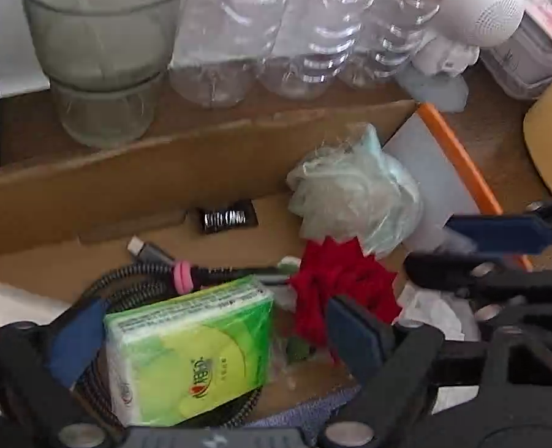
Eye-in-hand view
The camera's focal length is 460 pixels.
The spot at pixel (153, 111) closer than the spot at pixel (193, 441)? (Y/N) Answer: N
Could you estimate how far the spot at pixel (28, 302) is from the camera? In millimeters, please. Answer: 156 mm
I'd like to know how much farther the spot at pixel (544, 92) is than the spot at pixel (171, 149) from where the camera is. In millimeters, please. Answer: 175 mm
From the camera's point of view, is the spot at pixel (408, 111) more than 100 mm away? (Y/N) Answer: Y
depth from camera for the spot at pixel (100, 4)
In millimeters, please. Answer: 206 mm
